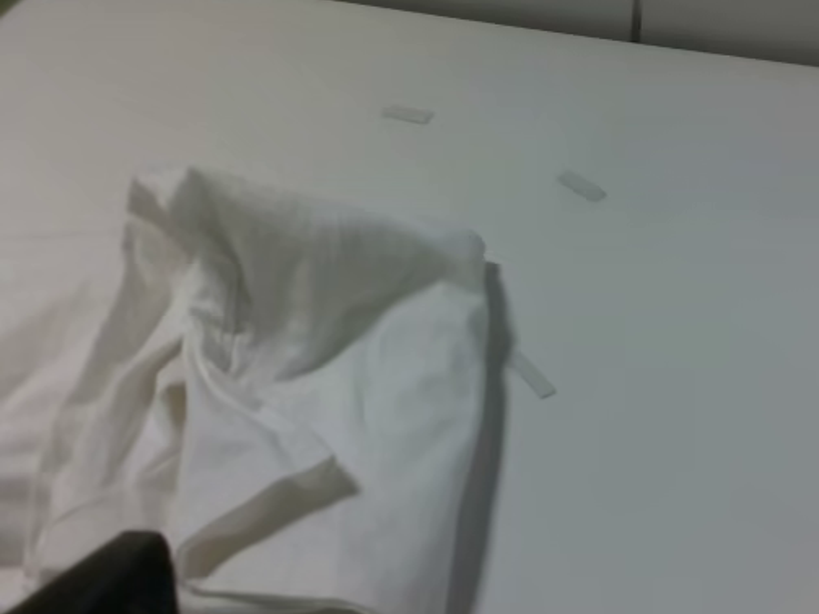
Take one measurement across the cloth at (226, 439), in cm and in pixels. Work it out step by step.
Physical span ≈ 18.7 cm
Edges: (60, 410), (464, 482)
Span in pixels = √((464 − 60)² + (482 − 410)²) = 410 px
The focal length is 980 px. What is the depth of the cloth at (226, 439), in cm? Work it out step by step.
Depth = focal length × physical span / span in pixels = 980 × 18.7 / 410 = 44.7 cm
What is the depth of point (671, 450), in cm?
43.5
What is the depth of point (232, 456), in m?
0.376
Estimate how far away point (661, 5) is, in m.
0.677
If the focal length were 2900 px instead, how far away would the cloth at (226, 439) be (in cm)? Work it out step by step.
Depth = focal length × physical span / span in pixels = 2900 × 18.7 / 410 = 132.3 cm
